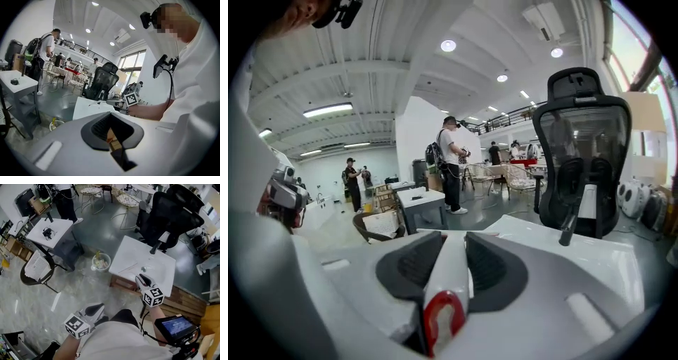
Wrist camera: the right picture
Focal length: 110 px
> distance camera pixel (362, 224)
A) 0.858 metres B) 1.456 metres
A
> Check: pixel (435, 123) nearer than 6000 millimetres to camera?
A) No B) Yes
B
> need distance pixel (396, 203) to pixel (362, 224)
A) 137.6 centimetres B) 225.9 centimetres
A
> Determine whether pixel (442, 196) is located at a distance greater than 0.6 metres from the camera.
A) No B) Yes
B
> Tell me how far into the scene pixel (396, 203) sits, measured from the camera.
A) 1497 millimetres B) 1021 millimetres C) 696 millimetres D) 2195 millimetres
D
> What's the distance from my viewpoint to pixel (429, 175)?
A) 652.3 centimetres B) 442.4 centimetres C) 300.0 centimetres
C
